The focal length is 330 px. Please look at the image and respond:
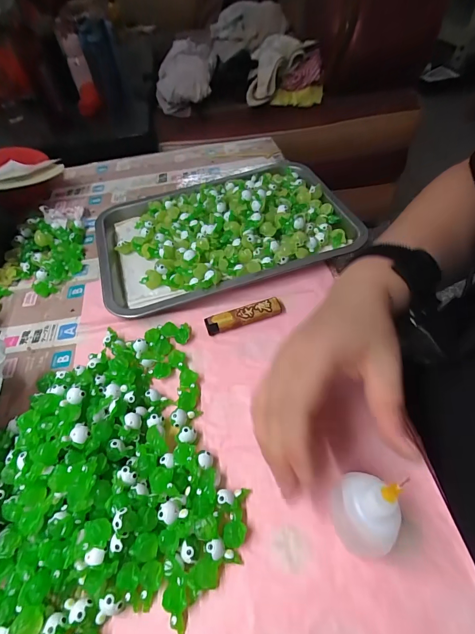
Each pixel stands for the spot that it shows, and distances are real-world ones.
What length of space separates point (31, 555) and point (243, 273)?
0.295m

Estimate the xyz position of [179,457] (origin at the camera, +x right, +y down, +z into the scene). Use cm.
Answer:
(-4.5, 10.8, 25.3)

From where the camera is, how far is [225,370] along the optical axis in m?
0.318

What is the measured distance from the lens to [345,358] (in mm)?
212

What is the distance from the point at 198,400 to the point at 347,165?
114.2 cm

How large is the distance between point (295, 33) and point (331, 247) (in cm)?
119.9

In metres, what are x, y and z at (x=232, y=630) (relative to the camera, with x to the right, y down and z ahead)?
(-0.003, 0.193, 0.204)

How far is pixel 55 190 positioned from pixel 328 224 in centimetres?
42.4

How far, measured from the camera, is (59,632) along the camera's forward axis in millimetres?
198

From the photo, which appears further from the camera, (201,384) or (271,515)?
(201,384)

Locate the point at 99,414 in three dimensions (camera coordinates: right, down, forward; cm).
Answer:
(-11.2, 7.8, 26.4)

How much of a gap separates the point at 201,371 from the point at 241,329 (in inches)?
2.38

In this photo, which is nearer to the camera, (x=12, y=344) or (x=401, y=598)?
(x=401, y=598)

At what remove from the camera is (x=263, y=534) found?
23.4cm

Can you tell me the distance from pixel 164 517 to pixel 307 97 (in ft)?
3.455

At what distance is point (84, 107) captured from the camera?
105.2cm

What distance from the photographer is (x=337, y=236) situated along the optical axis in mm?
401

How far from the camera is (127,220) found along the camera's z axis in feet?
1.499

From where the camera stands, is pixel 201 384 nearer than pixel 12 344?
Yes

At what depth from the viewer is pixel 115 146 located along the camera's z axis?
3.282 ft

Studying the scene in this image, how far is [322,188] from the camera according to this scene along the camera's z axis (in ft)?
1.429

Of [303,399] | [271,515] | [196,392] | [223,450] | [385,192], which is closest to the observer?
[303,399]

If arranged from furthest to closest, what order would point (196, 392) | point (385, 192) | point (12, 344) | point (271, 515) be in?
point (385, 192), point (12, 344), point (196, 392), point (271, 515)
